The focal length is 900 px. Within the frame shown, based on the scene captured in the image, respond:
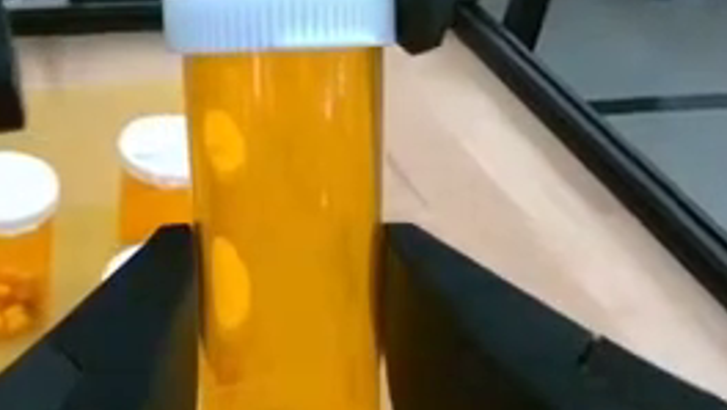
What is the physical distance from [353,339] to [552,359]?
0.032 m

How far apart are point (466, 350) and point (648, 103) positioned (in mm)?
2529

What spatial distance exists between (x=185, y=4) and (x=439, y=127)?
0.469m

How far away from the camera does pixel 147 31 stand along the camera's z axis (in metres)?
0.579

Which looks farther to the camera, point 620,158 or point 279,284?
point 620,158

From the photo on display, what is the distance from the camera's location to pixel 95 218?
416 millimetres

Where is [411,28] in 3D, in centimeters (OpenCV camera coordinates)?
(0.5, -2.0, 10.3)

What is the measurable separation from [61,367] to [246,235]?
34 mm

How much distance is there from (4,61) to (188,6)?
0.81 inches

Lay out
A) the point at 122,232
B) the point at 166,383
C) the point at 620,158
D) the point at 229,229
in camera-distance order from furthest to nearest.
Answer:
the point at 620,158 > the point at 122,232 > the point at 229,229 > the point at 166,383

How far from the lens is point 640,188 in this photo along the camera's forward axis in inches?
20.51

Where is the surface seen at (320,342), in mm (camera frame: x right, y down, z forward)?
(-5, 15, 101)

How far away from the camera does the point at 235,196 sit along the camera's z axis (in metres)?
0.097

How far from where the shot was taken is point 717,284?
0.478m

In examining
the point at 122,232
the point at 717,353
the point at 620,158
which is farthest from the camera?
the point at 620,158

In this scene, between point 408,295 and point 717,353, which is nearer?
point 408,295

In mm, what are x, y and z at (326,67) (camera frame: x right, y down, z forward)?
(-4, -15, 95)

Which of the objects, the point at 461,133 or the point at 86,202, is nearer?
the point at 86,202

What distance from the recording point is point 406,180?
0.506m

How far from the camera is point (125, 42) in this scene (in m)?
0.561

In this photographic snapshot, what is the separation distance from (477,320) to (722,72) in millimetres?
2850

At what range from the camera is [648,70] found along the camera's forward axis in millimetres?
2660

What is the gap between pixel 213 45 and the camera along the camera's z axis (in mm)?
93
